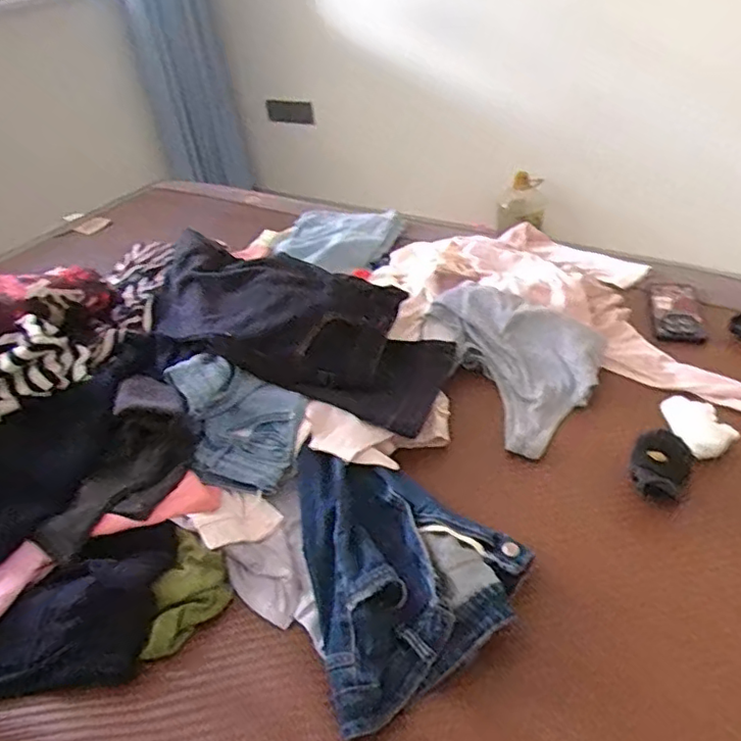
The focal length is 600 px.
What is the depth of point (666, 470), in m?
0.693
